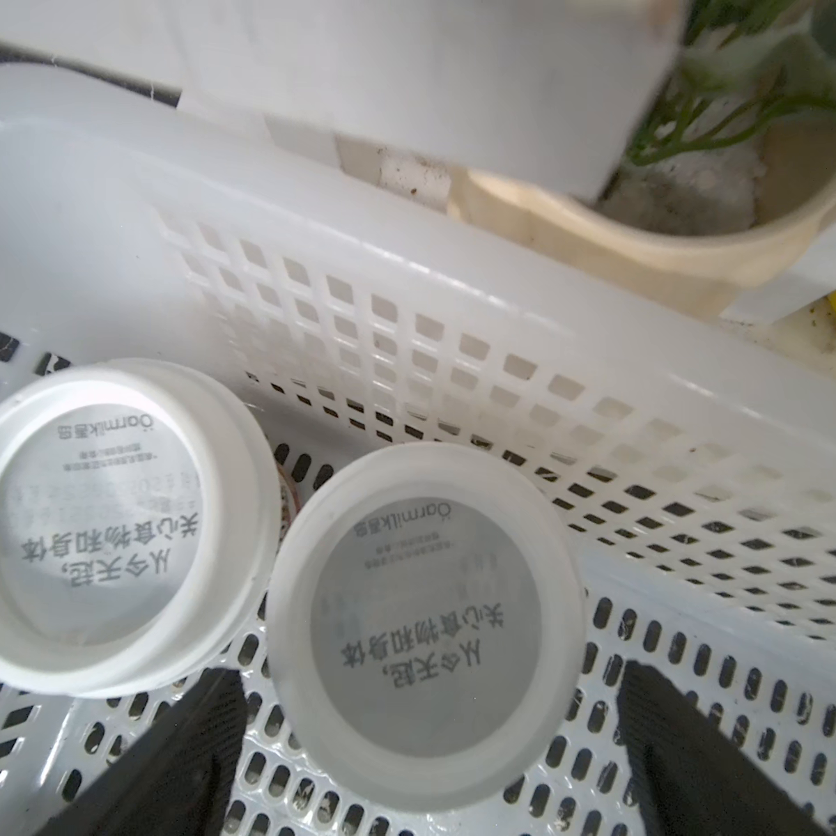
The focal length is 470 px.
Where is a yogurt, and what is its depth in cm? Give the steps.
Location: (427, 579)
Edge pixels: (269, 592), (580, 661)
Size in pixels = sqrt((580 - 269)**2 + (661 - 592)**2) = 319 px
Actual size ~ 6.6 cm
Distance = focal length * actual size / size in pixels = 470 * 6.6 / 319 = 9.7 cm
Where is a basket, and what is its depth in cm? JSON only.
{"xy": [110, 165], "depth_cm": 9.7}
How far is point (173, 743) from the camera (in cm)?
6.9
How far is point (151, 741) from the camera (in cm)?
6.9
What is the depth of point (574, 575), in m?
0.099
